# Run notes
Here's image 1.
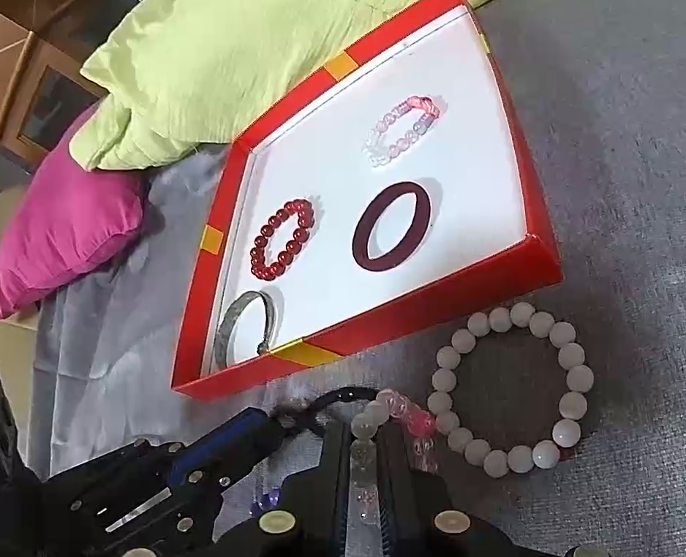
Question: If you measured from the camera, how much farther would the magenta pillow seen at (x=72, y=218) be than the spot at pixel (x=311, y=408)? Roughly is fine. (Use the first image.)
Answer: 38 centimetres

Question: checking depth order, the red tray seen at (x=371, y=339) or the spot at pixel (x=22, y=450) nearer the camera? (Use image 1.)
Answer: the red tray seen at (x=371, y=339)

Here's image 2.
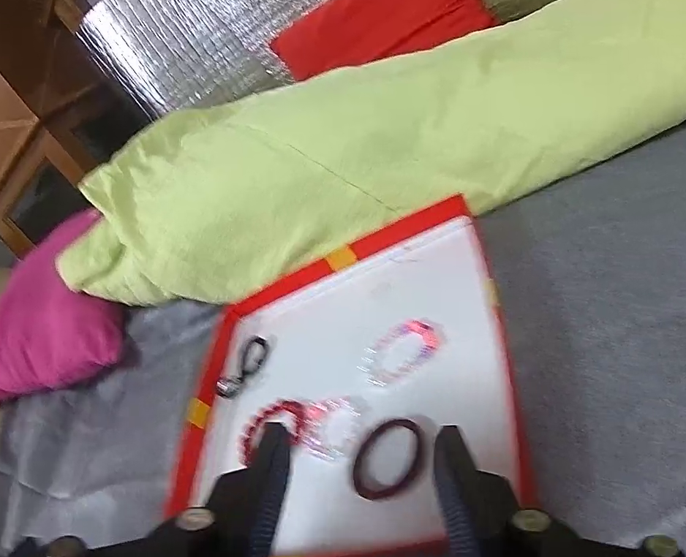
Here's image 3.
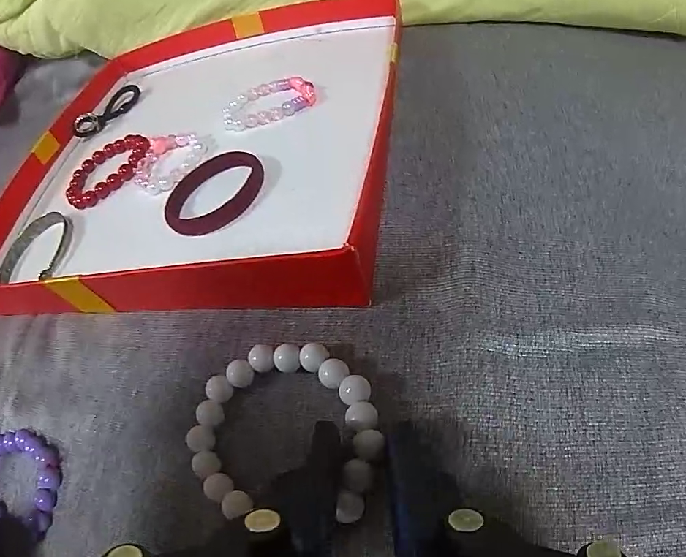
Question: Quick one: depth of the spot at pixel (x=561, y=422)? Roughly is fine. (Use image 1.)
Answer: 13 centimetres

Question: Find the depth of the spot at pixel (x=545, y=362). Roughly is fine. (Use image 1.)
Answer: 15 centimetres

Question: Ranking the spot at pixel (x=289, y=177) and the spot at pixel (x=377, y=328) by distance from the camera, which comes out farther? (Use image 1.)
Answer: the spot at pixel (x=289, y=177)

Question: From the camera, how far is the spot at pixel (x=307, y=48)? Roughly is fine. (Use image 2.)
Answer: 83 centimetres

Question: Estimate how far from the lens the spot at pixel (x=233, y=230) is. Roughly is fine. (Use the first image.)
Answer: 39 centimetres

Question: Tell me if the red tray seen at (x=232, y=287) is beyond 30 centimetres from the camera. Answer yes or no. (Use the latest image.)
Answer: no

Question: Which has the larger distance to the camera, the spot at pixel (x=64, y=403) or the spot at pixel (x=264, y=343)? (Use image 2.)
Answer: the spot at pixel (x=64, y=403)

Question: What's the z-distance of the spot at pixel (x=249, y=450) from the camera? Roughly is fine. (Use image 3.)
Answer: 13 centimetres

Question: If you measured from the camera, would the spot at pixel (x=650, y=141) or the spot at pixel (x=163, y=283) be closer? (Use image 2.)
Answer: the spot at pixel (x=650, y=141)

